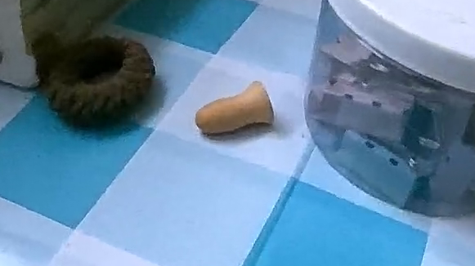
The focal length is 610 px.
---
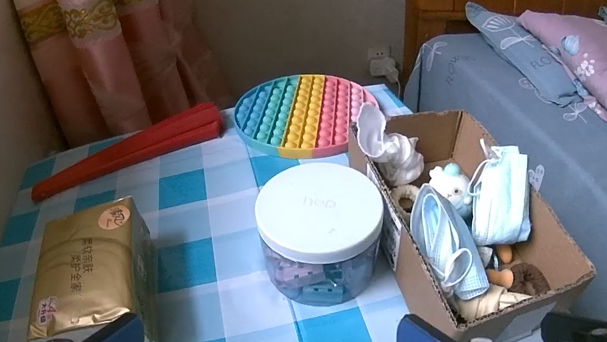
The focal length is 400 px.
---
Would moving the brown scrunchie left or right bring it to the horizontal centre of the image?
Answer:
Left.
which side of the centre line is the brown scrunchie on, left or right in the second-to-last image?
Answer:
Left.
